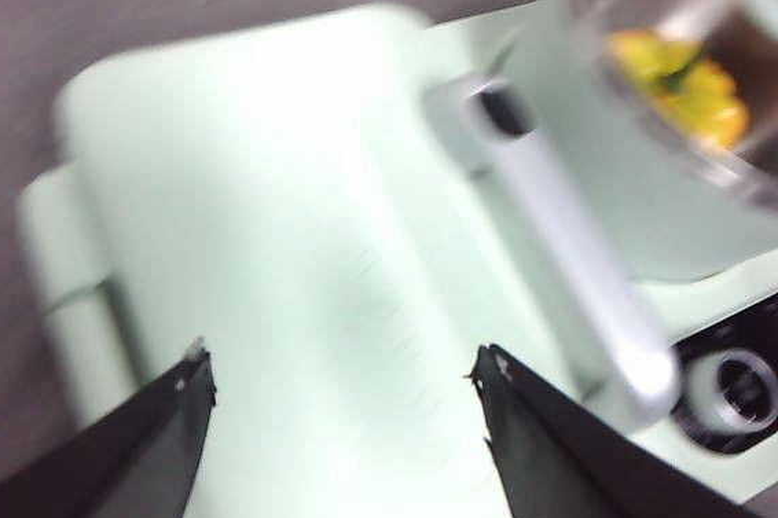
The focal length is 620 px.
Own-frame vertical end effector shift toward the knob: down
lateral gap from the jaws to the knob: 0.16 metres right
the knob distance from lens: 0.26 metres
